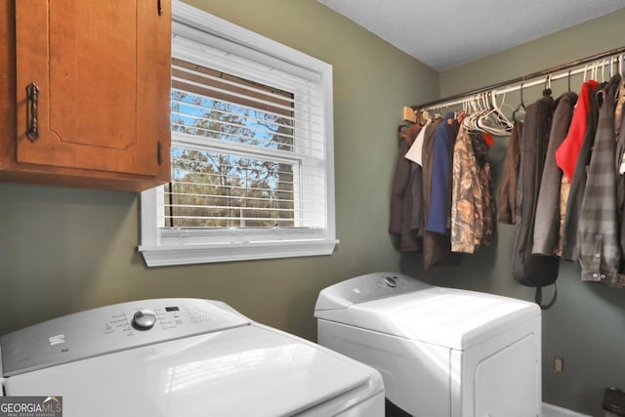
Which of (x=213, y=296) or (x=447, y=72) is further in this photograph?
(x=447, y=72)

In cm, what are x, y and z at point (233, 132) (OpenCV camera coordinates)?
(-37, -36, 178)

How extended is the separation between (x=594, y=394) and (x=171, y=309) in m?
2.46

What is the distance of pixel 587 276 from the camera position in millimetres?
1550

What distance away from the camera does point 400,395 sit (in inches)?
55.7

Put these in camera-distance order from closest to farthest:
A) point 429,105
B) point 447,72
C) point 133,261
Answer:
point 133,261 → point 429,105 → point 447,72

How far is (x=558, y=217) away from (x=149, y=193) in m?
1.76

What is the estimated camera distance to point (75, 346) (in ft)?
3.31

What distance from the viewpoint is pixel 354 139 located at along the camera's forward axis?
2248 mm

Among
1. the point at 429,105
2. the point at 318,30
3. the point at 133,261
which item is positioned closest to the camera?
the point at 133,261

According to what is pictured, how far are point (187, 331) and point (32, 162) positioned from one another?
64 centimetres

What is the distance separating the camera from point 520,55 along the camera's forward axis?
2.55 metres

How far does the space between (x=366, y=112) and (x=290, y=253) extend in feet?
3.42

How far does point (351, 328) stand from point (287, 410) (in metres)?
0.87

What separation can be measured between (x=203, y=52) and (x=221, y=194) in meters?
0.64

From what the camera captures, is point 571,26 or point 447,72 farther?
point 447,72

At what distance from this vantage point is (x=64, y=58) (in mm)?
918

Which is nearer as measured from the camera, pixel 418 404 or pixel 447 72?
pixel 418 404

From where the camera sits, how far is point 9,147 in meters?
0.85

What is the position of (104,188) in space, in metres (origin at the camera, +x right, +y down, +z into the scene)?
(-0.73, -0.07, 1.32)

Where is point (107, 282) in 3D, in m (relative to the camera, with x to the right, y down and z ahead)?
(-0.73, 0.26, 1.33)

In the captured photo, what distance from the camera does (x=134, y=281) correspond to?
1390 mm

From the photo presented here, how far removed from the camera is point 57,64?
906 mm
